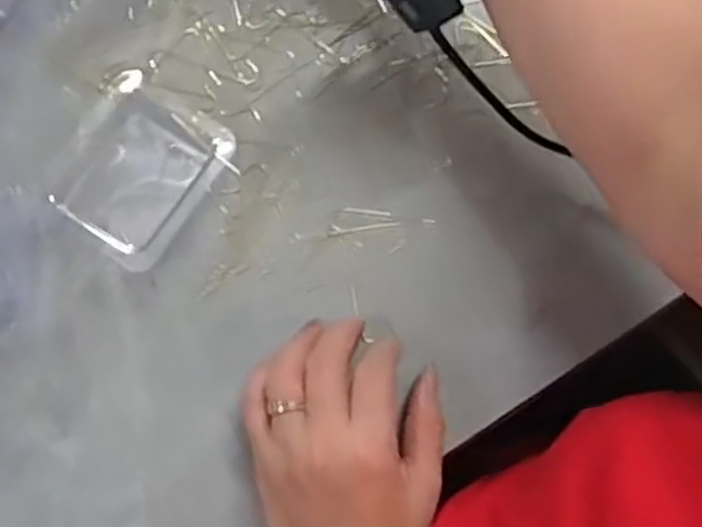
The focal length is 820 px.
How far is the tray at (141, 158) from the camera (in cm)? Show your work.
Edge pixels: (216, 121), (109, 255)
Real span ≈ 9.5 cm
Apparent span = √((216 - 109)² + (255 - 121)²) = 171 px
Depth = focal length · real span / apparent span = 820 · 9.5 / 171 = 45.6 cm
